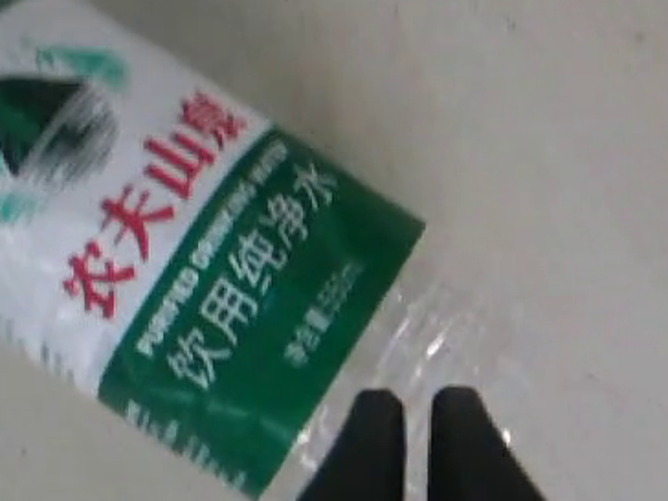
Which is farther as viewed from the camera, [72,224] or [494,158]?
[494,158]

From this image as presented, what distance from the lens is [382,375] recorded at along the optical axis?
0.751 ft

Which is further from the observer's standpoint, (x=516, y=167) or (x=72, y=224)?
(x=516, y=167)

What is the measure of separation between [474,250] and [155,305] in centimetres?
8.6

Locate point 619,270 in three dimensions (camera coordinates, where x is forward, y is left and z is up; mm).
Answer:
(221, -71, -5)

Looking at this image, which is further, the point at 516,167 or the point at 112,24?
the point at 516,167

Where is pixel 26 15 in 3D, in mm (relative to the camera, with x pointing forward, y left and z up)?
(183, 60, 46)

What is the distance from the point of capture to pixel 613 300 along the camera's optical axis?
22.2 centimetres

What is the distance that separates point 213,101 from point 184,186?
0.071ft

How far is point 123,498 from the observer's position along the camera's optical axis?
0.237 m

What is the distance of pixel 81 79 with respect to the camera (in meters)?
0.177

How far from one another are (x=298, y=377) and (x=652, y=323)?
100 millimetres

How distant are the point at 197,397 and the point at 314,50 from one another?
0.300ft

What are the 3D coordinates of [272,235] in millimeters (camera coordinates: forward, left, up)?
(173, 12, 3)

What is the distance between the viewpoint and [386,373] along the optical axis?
22.9cm

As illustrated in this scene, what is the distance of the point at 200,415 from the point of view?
176mm

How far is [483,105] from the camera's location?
219 mm

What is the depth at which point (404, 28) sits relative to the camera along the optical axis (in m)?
0.218

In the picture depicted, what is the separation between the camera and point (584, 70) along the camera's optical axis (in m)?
0.216

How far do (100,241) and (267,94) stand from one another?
6.8 centimetres
